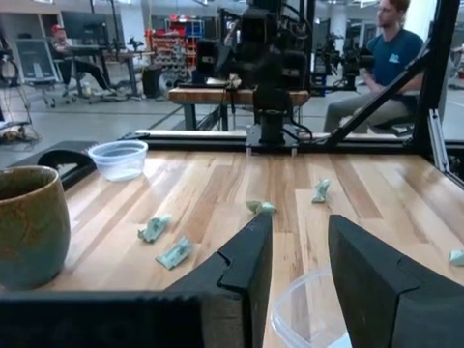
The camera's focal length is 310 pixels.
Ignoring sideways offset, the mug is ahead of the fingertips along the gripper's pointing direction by 15.8 cm.
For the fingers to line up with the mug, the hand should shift 24.9 cm left.
